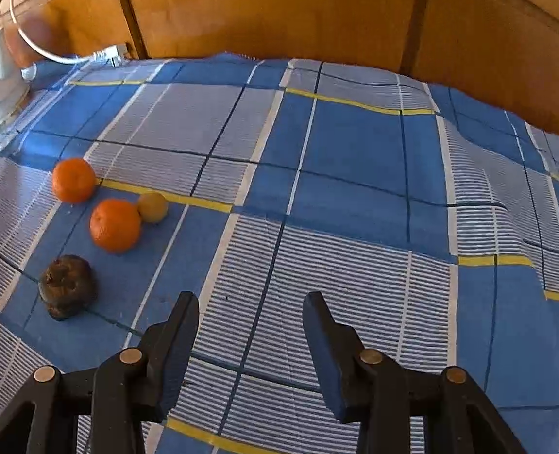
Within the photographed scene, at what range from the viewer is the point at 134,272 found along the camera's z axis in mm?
193

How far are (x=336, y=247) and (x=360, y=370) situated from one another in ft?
0.435

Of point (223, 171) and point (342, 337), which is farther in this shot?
point (223, 171)

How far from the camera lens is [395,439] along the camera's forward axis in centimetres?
4.9

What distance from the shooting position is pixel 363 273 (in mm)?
195

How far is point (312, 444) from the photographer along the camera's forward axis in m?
0.137

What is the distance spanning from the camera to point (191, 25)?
1.058 ft

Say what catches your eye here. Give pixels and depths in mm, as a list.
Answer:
- cloth (354, 152): 249 mm
- dark wrinkled fruit (67, 287): 162 mm
- small yellow fruit (153, 207): 205 mm

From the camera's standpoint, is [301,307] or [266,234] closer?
[301,307]

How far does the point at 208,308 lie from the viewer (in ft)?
0.596

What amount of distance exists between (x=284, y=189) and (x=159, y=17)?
317 mm

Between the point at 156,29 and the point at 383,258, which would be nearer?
the point at 383,258

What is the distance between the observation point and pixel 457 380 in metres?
0.066

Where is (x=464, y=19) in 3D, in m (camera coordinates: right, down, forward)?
(0.229, -0.240, 0.239)

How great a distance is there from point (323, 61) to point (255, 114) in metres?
0.151

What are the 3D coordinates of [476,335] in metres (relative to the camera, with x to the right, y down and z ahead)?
(0.139, 0.075, 0.165)

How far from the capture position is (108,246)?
0.184 m

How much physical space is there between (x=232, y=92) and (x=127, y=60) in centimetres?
22.6
